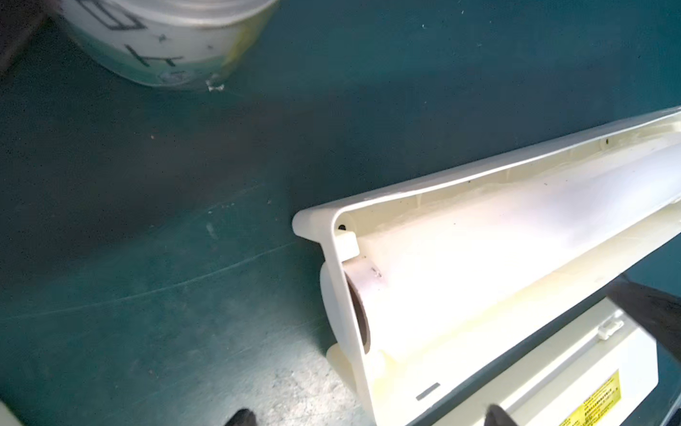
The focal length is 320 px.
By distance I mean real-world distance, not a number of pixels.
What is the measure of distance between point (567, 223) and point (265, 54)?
188mm

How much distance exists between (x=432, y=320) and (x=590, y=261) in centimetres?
14.5

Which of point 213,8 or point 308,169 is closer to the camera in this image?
point 213,8

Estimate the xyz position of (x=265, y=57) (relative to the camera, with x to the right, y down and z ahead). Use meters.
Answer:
(-0.035, -0.070, 0.163)

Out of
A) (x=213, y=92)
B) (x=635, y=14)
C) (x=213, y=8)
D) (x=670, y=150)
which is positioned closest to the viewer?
(x=213, y=8)

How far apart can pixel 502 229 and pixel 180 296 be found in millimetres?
160

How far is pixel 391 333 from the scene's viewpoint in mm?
136

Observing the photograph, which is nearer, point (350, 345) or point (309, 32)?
point (350, 345)

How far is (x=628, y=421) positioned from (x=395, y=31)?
1.479 feet

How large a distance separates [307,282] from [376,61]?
0.12 m

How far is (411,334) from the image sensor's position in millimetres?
141

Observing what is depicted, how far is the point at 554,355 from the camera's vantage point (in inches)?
9.57

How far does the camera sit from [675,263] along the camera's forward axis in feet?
1.15

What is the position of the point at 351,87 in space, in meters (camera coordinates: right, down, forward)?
(0.007, -0.064, 0.181)

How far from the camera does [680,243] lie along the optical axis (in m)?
0.35

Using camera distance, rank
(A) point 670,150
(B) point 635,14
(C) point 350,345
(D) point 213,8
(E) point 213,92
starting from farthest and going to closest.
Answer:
1. (B) point 635,14
2. (A) point 670,150
3. (E) point 213,92
4. (C) point 350,345
5. (D) point 213,8

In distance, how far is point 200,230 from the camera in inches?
6.14

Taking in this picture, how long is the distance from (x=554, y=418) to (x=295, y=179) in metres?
0.25

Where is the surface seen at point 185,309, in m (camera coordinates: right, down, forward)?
(-0.071, 0.042, 0.155)

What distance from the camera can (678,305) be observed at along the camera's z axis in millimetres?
134

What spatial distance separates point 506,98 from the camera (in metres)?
0.23

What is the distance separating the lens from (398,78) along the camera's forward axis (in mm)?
192

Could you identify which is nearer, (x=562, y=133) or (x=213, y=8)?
(x=213, y=8)
